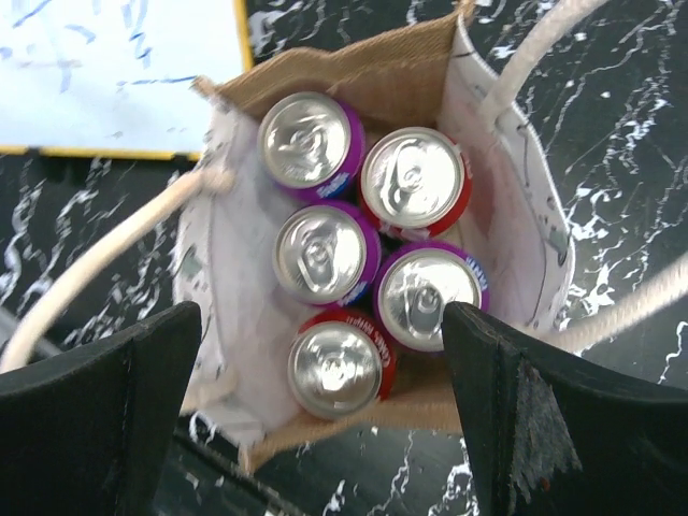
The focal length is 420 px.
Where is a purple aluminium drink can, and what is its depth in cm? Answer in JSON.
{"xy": [312, 137], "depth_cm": 23.8}
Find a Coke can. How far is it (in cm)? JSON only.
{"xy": [416, 183], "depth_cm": 23.0}
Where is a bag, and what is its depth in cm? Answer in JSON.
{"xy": [419, 74], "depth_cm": 22.6}
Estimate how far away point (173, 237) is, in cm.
38.5
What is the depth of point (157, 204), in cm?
18.9
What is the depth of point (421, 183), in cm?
23.0
